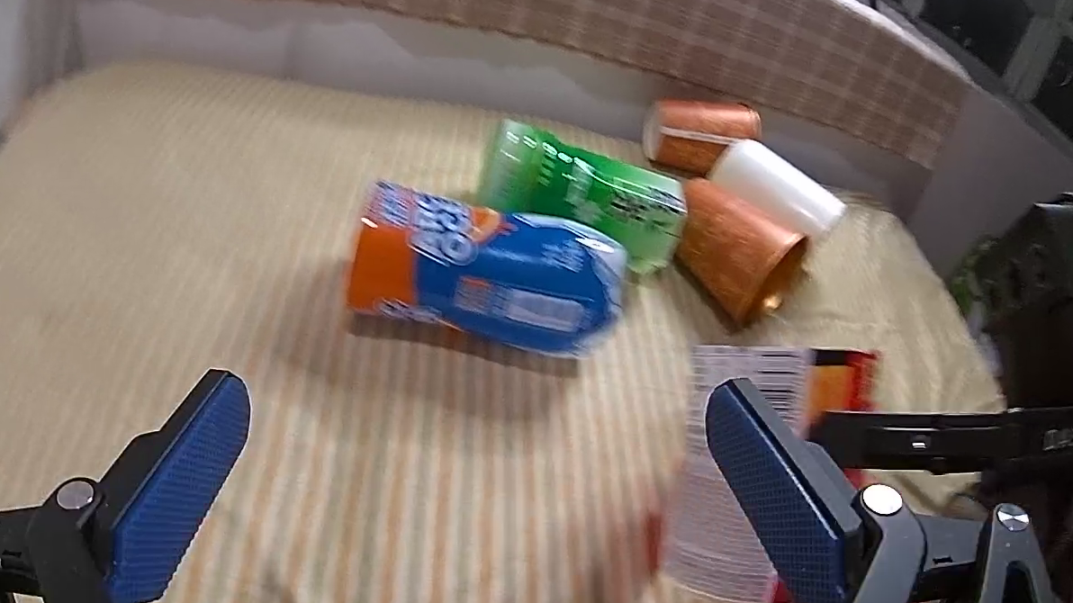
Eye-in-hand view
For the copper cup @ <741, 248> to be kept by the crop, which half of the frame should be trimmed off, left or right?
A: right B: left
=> B: left
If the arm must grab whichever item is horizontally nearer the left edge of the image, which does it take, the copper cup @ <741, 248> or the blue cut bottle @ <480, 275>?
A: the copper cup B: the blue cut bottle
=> B: the blue cut bottle
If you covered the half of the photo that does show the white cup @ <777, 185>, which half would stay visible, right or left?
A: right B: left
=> B: left
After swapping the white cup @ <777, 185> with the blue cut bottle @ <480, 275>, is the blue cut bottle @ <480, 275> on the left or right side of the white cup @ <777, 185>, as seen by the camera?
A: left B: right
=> B: right
